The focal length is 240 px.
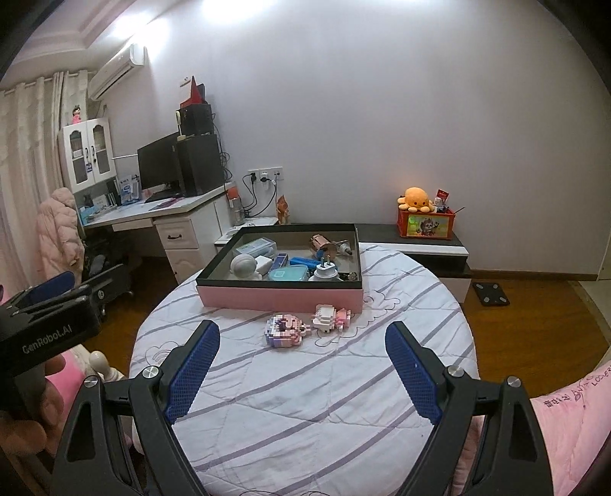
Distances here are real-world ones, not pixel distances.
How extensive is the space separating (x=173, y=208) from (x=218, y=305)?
3.272 feet

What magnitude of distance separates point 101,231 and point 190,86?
1394mm

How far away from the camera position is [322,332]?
33.1 cm

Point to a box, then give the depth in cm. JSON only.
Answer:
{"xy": [280, 299], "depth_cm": 36.7}

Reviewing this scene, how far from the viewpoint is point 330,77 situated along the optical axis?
1.075 metres

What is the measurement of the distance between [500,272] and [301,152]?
1.741 metres

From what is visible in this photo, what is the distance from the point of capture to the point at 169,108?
1.356 metres

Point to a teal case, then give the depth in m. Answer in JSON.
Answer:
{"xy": [286, 273], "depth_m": 0.409}

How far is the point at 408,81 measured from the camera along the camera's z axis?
97.2 centimetres

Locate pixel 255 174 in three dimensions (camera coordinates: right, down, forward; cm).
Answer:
(-30.8, -58.5, 149.5)

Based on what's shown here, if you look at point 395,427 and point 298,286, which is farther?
point 298,286

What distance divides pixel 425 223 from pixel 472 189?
487mm

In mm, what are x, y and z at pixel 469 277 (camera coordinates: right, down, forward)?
(947, 93, 1081)

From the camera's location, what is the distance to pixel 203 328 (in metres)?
0.101

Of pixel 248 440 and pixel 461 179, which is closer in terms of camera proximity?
pixel 248 440

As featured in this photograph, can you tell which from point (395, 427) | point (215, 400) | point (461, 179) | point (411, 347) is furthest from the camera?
point (461, 179)

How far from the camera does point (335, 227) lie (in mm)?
549

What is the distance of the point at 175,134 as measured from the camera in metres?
1.286

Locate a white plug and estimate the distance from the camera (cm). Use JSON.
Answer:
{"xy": [324, 271], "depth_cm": 36.8}

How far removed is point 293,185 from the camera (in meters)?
1.480
